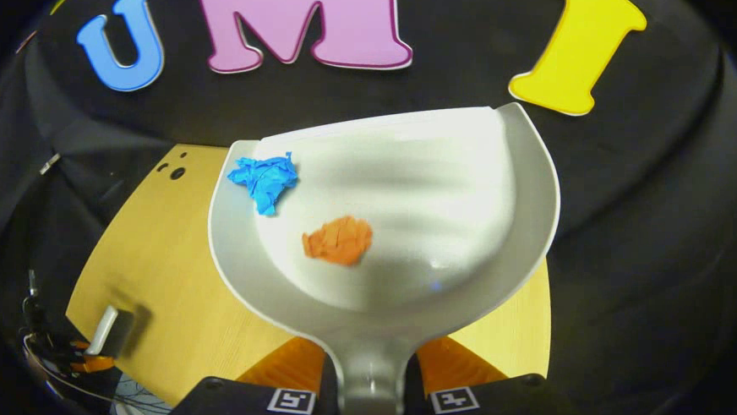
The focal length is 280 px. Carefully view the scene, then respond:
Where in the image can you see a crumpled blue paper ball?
(264,178)

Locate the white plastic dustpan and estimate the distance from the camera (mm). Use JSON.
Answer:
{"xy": [418, 199], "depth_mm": 172}

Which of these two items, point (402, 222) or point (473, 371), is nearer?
point (473, 371)

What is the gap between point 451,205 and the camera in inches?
6.55

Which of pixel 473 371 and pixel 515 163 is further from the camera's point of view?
pixel 515 163

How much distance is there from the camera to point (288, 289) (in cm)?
14.9

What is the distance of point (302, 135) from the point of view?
0.197 metres

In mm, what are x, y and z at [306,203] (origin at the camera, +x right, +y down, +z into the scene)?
(-43, -3, 185)

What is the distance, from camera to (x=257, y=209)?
0.180 metres

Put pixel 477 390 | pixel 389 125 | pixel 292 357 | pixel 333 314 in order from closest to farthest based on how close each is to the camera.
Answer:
pixel 477 390 → pixel 292 357 → pixel 333 314 → pixel 389 125

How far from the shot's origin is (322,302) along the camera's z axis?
0.148 m

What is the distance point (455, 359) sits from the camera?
0.297ft

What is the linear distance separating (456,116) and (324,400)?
20.3 cm

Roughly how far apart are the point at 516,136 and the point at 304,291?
0.177 m

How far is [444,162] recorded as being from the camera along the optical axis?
0.176 meters

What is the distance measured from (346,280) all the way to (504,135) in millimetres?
153

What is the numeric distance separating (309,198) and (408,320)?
0.372ft

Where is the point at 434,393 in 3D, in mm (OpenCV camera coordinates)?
(21, 68, 65)

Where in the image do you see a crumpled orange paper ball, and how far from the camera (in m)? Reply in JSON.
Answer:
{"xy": [339, 239], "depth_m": 0.172}

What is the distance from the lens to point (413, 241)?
0.163 m
